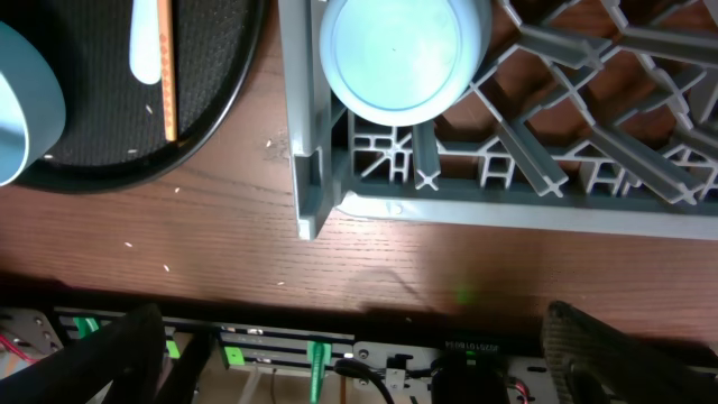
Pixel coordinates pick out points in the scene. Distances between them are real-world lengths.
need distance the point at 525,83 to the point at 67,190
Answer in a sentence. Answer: The 3D distance between the point at 525,83 and the point at 67,190 comes to 33.9 centimetres.
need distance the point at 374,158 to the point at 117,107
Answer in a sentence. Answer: The 3D distance between the point at 374,158 and the point at 117,107 comes to 18.7 centimetres.
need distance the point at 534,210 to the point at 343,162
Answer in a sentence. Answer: The 3D distance between the point at 534,210 and the point at 343,162 comes to 12.3 centimetres.
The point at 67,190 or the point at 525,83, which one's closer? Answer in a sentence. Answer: Depth-wise, of the point at 525,83 and the point at 67,190, the nearer is the point at 525,83.
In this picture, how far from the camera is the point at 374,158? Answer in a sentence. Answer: The picture puts the point at 374,158 at a depth of 24.4 centimetres.
